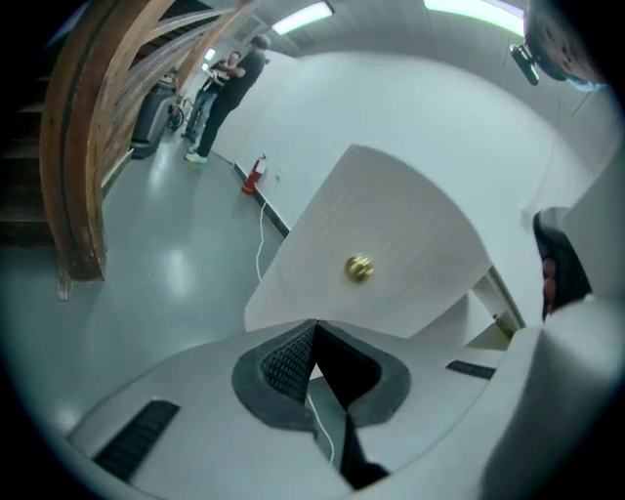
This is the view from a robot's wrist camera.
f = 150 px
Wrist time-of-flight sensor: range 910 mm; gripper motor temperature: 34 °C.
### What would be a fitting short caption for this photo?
Gripper approaching a knobbed panel

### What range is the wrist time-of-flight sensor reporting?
The wrist time-of-flight sensor is reporting 910 mm.

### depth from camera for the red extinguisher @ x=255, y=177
1.46 m

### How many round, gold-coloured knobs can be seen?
One

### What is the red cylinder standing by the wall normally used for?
It is used for putting out small fires.

